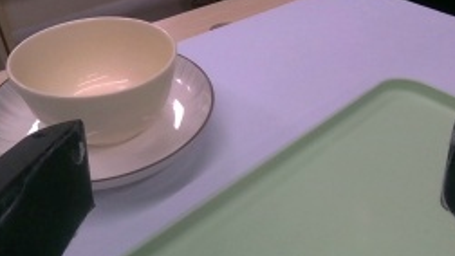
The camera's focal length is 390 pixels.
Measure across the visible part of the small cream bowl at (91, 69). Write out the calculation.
Physical span: about 11.7 cm
Edge pixels: (7, 62), (168, 91)
Span in the image = sqrt((168 - 7)^2 + (91 - 62)^2) = 164 px
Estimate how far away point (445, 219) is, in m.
0.27
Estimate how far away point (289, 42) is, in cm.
46.2
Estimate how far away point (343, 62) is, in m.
0.43
